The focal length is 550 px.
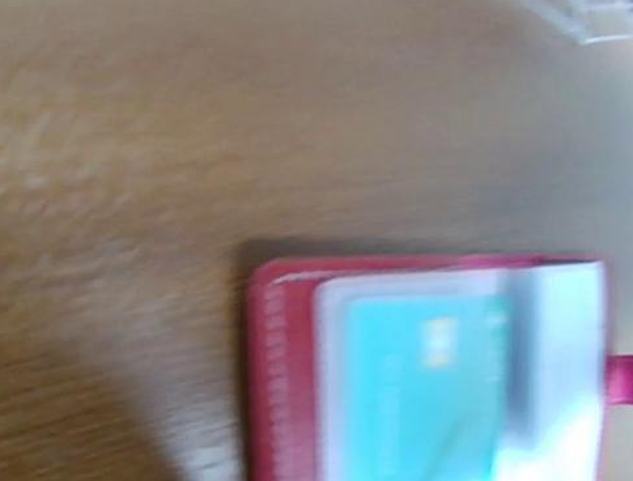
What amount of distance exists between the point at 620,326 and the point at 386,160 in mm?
147

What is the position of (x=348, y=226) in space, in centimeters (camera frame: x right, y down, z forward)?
(0.7, -0.3, 12.0)

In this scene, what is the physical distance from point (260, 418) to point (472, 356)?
5.5cm

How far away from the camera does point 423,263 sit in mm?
129

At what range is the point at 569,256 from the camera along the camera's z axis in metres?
0.178

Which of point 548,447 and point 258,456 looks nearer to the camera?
point 258,456

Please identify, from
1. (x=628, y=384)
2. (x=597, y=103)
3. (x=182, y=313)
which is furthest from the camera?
(x=597, y=103)

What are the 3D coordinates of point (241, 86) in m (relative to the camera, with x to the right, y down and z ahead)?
(-0.015, -0.031, 0.106)

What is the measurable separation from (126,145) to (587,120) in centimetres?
17.7

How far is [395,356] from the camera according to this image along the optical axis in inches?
4.48

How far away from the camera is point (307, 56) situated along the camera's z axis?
11.7cm

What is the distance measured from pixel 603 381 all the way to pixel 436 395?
10.1cm

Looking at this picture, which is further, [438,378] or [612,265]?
[612,265]

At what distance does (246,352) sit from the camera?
0.104 metres

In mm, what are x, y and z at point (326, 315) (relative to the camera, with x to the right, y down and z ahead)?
(2, 14, 105)

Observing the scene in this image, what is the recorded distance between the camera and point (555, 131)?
0.583 ft

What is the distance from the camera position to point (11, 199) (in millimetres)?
80

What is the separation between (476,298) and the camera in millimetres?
130

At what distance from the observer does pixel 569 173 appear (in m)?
0.182

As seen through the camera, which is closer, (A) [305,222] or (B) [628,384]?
(A) [305,222]

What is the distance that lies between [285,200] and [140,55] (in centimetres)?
4.1

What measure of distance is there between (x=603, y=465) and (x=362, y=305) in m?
0.168

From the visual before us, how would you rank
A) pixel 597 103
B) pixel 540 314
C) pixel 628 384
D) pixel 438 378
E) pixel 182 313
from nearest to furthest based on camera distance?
1. pixel 182 313
2. pixel 438 378
3. pixel 540 314
4. pixel 628 384
5. pixel 597 103
